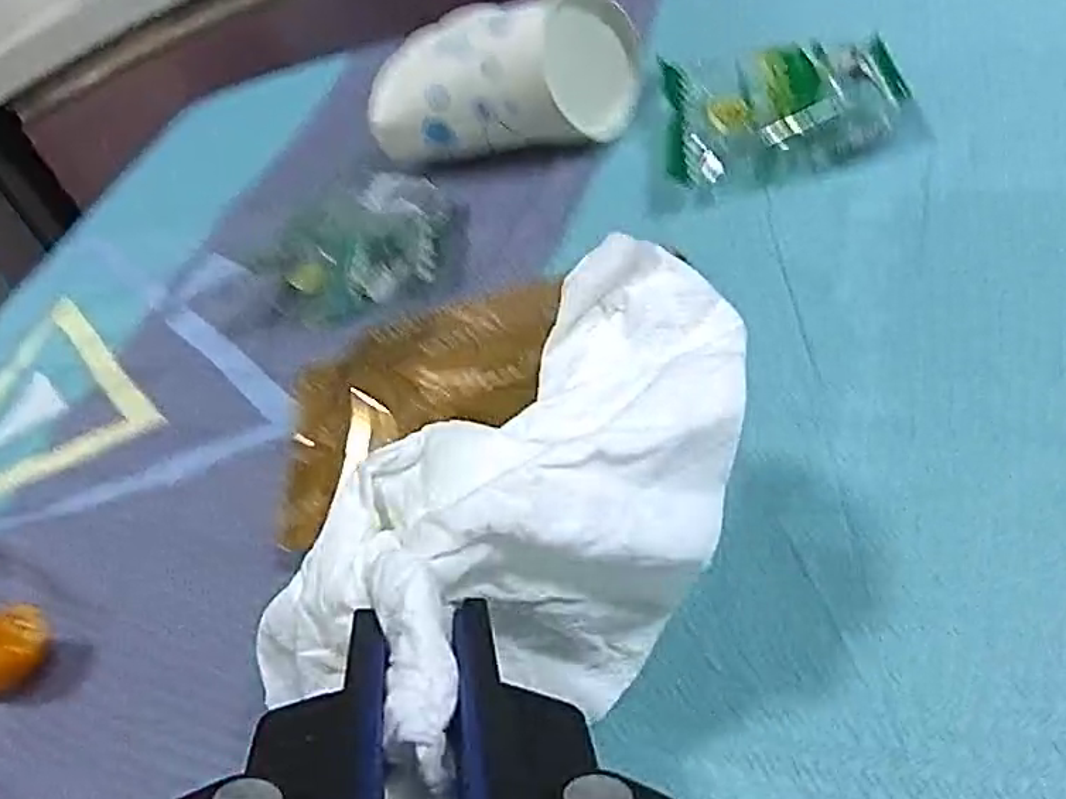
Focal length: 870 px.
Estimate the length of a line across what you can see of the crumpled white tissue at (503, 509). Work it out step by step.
Actual size ≈ 4.9 cm
Endpoints: (420, 431), (652, 649)
Size in pixels = √((652 − 420)² + (649 − 431)²) = 318 px
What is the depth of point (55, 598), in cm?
24.0
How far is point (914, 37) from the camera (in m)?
0.24
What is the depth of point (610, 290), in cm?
13.2
